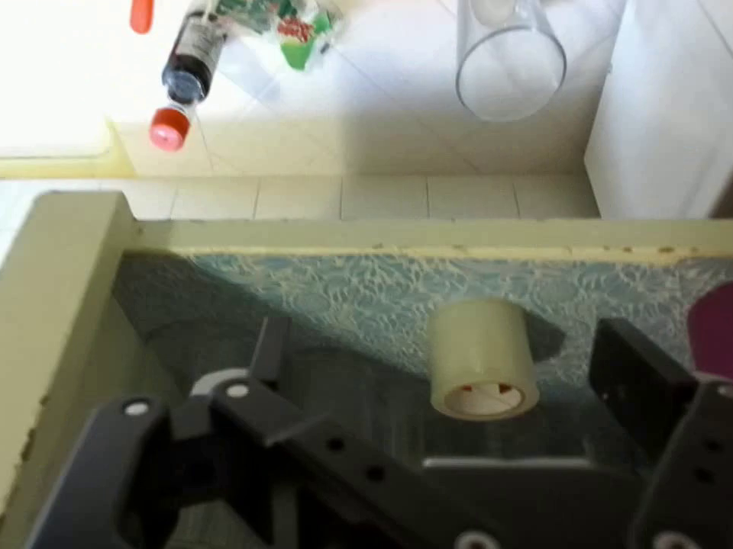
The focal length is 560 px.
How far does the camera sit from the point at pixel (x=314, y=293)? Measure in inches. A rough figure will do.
12 inches

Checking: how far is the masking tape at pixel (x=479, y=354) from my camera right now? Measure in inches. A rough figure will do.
12 inches

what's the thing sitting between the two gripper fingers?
it's a roll of clear or pale tape.

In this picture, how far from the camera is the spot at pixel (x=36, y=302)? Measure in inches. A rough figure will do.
10 inches

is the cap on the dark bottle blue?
no, the cap on the dark bottle is red.

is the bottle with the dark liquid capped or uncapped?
capped

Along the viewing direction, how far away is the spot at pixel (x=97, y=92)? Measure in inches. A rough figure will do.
25 inches

